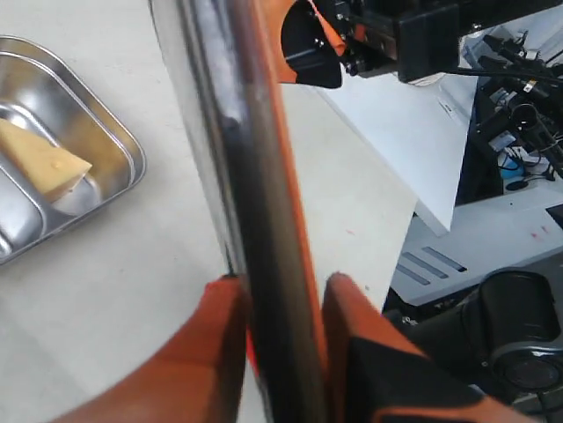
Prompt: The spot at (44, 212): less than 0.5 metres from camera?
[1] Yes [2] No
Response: 1

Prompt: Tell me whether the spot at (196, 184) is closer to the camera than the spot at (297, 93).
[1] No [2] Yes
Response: 2

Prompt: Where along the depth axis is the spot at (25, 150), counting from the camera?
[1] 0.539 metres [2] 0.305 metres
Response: 2

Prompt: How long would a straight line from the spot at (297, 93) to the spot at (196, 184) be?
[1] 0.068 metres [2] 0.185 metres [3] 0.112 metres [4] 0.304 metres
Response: 4

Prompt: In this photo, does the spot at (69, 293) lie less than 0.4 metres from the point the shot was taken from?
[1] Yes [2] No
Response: 1

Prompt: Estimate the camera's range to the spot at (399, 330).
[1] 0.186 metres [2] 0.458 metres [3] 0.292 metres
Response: 2

